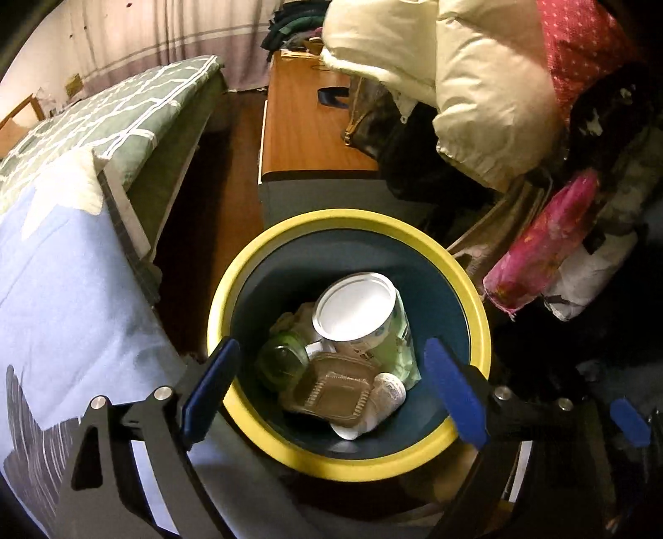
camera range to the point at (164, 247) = 106cm
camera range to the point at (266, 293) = 25cm
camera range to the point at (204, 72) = 101cm
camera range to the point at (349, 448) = 18cm
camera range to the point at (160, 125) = 64cm
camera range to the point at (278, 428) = 16cm
